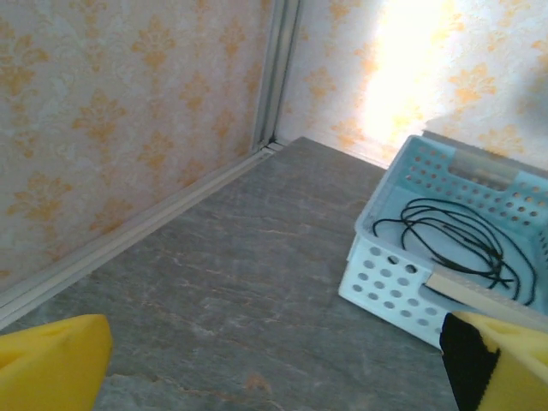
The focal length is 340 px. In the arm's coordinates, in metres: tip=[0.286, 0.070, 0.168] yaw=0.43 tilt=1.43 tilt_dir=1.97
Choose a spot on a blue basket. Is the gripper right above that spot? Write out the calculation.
Blue basket: pixel (385, 278)
Where the gripper would land: below the picture
Error right in the picture ≈ 0.113 m
Error up in the picture ≈ 0.136 m
Picture right, in the arm's axes = (cos(yaw), sin(yaw)) = (cos(0.43), sin(0.43)) = (0.909, 0.417)
Picture up, in the arm's axes = (-sin(yaw), cos(yaw)) = (-0.417, 0.909)
Move = error right × picture right + error up × picture up = 0.113 × (0.909, 0.417) + 0.136 × (-0.417, 0.909) = (0.046, 0.171) m
Target = tip + move = (0.286, 0.070) + (0.046, 0.171) = (0.332, 0.241) m
Distance to move = √(0.046² + 0.171²) = 0.177 m
Lined up (within 0.02 m)? 0.177 ≥ 0.02, so no
